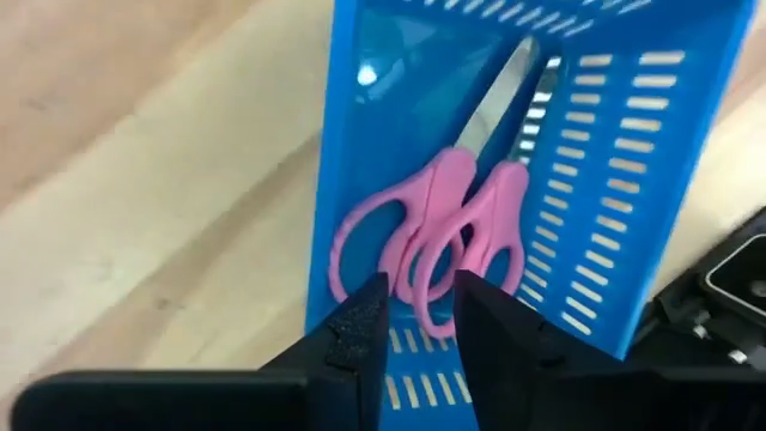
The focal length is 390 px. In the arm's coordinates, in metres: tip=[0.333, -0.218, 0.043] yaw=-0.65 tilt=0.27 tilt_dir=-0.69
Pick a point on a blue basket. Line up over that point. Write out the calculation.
Blue basket: at (421, 49)
Going straight down, the gripper lands at: (376, 220)
Gap right in the image ≈ 0.018 m
Gap up in the image ≈ 0.065 m
Image right, in the arm's axes = (cos(yaw), sin(yaw)) = (cos(-0.65), sin(-0.65)) = (0.796, -0.605)
Image up, in the arm's axes = (-sin(yaw), cos(yaw)) = (0.605, 0.796)
Move = gap right × image right + gap up × image up = 0.018 × (0.796, -0.605) + 0.065 × (0.605, 0.796) = (0.054, 0.041) m
Target = tip + move = (0.333, -0.218) + (0.054, 0.041) = (0.387, -0.177) m
Length of the move = √(0.054² + 0.041²) = 0.068 m
Lined up before the move (within 0.02 m)? 0.068 ≥ 0.02, so no
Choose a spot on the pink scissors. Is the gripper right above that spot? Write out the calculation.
Pink scissors: at (432, 192)
Going straight down, the gripper lands at: (376, 220)
Gap right in the image ≈ 0.020 m
Gap up in the image ≈ 0.014 m
Image right, in the arm's axes = (cos(yaw), sin(yaw)) = (cos(-0.65), sin(-0.65)) = (0.796, -0.605)
Image up, in the arm's axes = (-sin(yaw), cos(yaw)) = (0.605, 0.796)
Move = gap right × image right + gap up × image up = 0.020 × (0.796, -0.605) + 0.014 × (0.605, 0.796) = (0.024, -0.001) m
Target = tip + move = (0.333, -0.218) + (0.024, -0.001) = (0.357, -0.219) m
Length of the move = √(0.024² + (-0.001)²) = 0.024 m
Lined up (within 0.02 m)? 0.024 ≥ 0.02, so no
